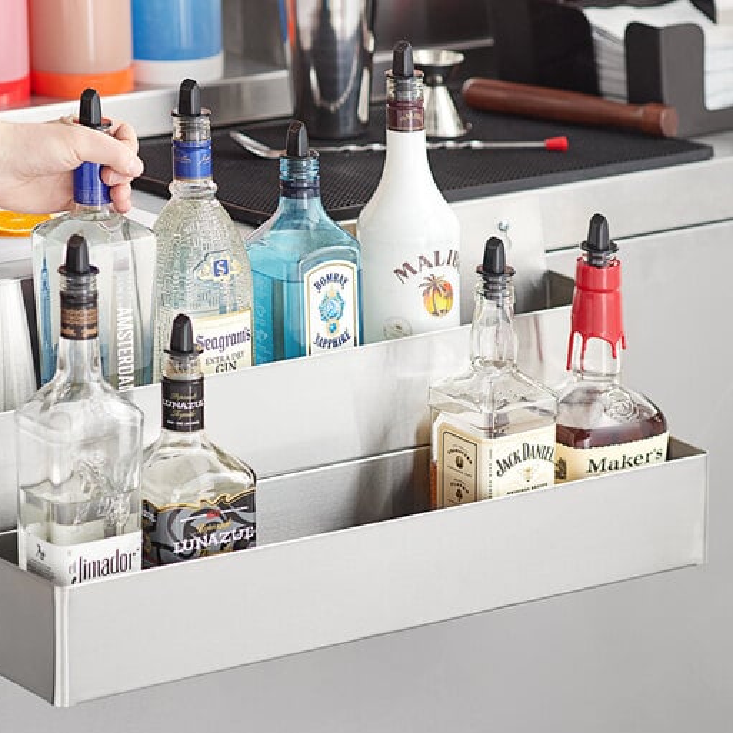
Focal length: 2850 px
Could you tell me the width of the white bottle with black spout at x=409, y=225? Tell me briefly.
It's about 0.08 m across.
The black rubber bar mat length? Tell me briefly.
It comes to about 0.51 m.
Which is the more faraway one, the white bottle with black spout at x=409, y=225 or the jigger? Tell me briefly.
It would be the jigger.
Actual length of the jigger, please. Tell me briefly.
0.08 m, roughly.
